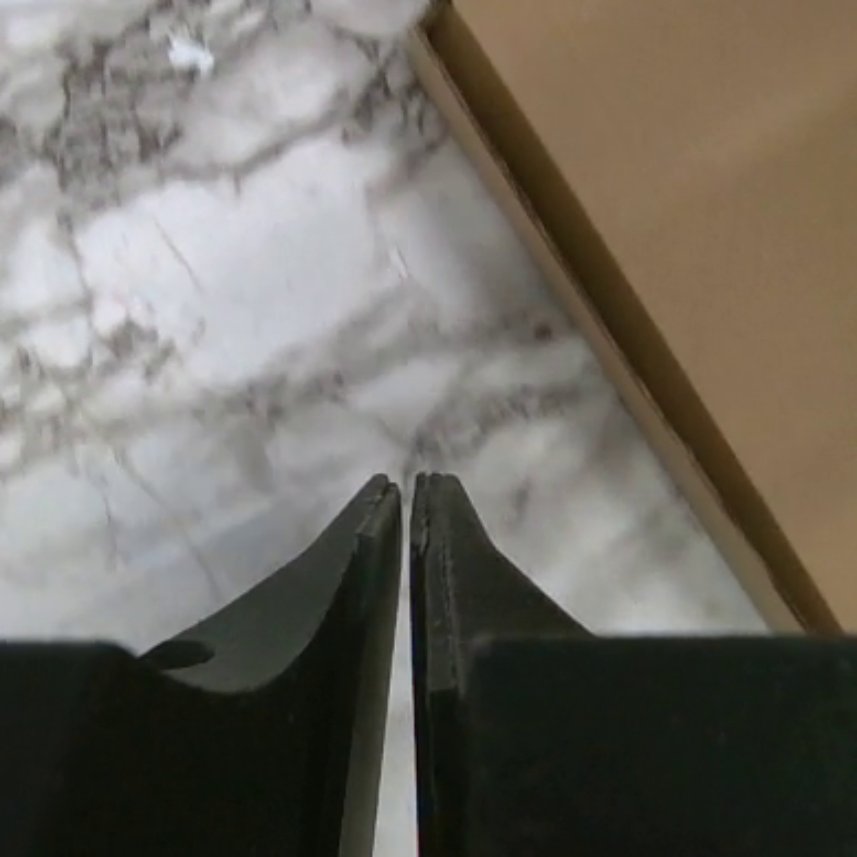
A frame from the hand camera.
- L/R of the box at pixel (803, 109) w.r.t. gripper: right
- gripper advance to level with the box (m): 0.06
